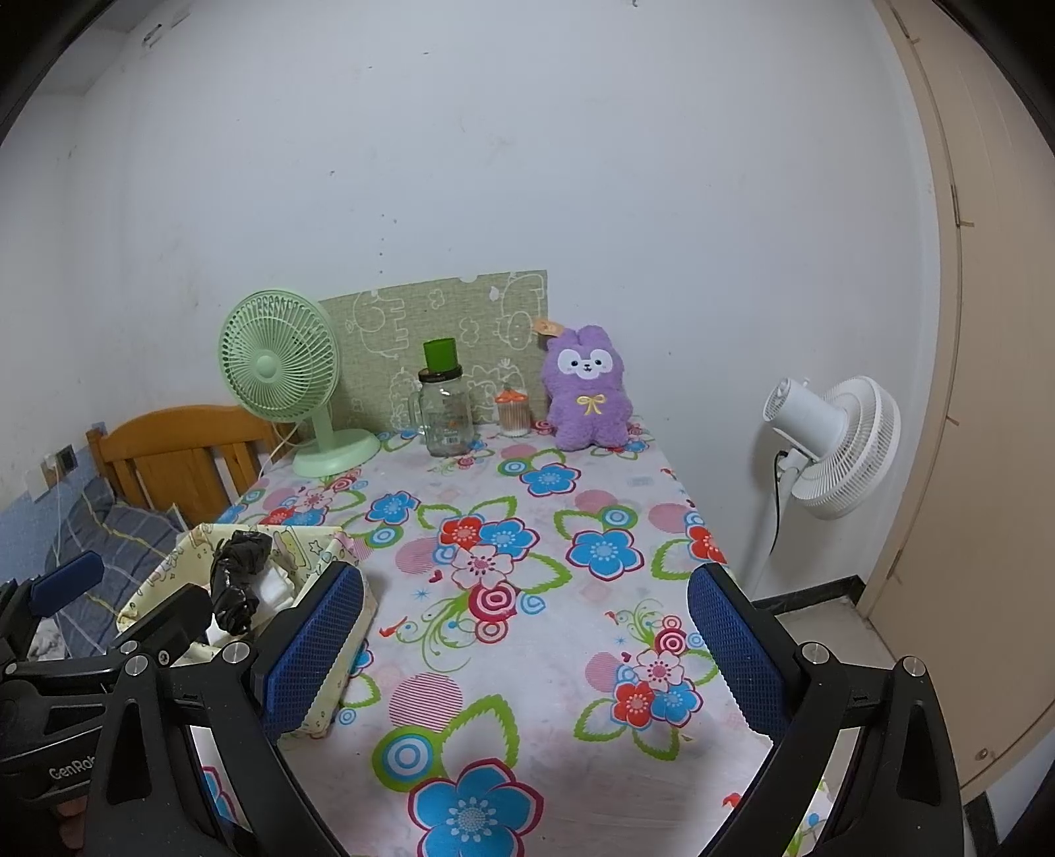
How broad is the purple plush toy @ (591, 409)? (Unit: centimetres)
Somewhere near 12.1 cm.
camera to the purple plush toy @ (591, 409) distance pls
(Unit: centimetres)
Its depth is about 62.9 cm.
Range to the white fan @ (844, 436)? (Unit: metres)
0.564 m, roughly.
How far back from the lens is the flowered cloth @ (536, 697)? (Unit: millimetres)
265 mm or so.
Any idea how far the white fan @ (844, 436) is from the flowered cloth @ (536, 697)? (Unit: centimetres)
~67.5 cm
